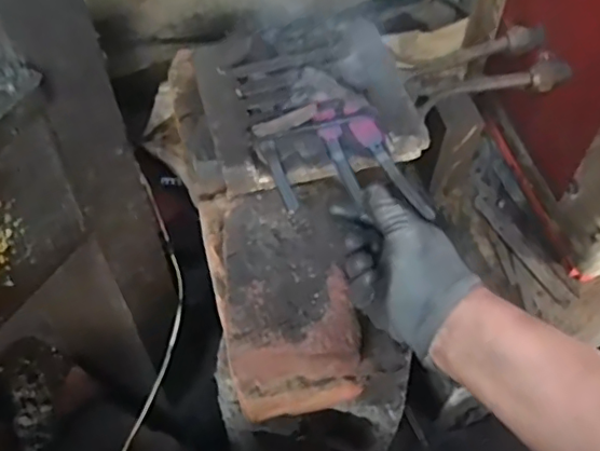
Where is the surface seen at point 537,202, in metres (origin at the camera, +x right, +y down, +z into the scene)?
(0.250, -0.024, 0.659)

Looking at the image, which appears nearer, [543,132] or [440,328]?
[440,328]

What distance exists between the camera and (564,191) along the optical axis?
0.606 metres

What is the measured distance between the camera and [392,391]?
0.575 metres

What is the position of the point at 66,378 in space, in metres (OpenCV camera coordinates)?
(-0.373, 0.244, 0.967)

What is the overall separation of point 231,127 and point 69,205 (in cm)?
15.4

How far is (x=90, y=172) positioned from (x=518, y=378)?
38.3cm

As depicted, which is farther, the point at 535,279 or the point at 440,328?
the point at 535,279

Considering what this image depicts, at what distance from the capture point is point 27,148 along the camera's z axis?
1.495ft

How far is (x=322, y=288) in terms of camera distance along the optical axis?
1.735ft

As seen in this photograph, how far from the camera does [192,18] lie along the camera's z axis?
4.115ft

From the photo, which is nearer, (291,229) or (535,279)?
(291,229)

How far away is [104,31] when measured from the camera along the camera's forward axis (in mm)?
1255

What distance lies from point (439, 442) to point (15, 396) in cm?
66.3

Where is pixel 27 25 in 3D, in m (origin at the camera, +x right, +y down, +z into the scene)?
(-0.183, -0.134, 0.422)

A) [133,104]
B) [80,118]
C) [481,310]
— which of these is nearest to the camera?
[481,310]

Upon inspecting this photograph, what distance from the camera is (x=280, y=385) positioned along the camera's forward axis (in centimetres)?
52.2

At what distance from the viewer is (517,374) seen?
39.1 cm

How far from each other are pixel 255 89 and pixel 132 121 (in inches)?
31.46

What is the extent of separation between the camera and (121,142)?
0.565m

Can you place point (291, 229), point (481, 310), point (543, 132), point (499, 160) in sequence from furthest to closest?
1. point (499, 160)
2. point (543, 132)
3. point (291, 229)
4. point (481, 310)

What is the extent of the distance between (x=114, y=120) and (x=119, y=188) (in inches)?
2.68

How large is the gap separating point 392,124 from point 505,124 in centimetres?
21.8
